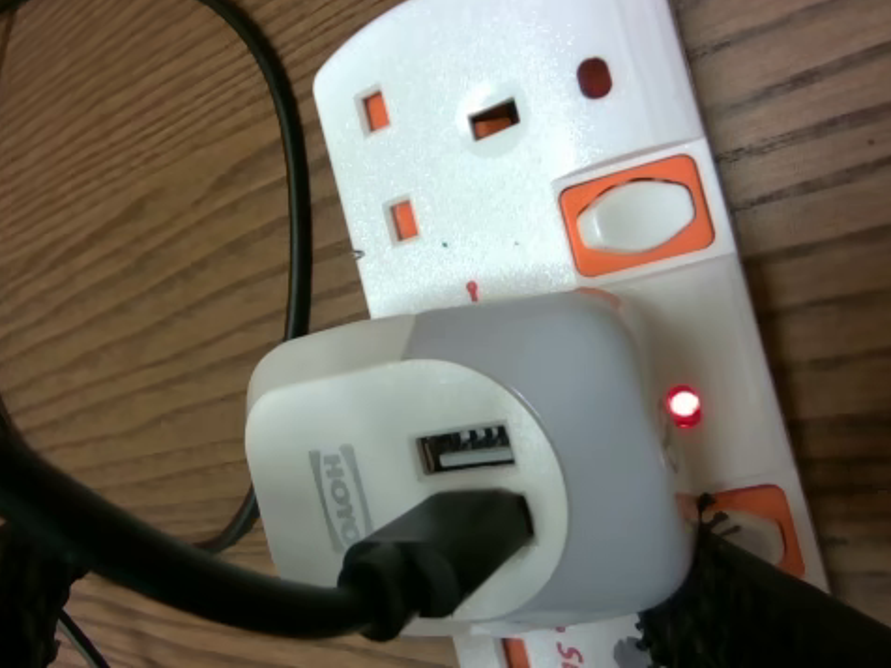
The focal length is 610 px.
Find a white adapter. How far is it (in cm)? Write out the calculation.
Location: (414, 406)
Edge pixels: (260, 503), (671, 441)
Apparent size = sqrt((671 - 260)^2 + (503 - 441)^2) = 416 px
Real size: about 6.2 cm
Distance = focal length * real size / apparent size = 610 * 6.2 / 416 = 9.1 cm
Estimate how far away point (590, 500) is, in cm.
7.3
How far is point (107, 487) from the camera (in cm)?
22.2
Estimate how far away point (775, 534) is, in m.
0.10
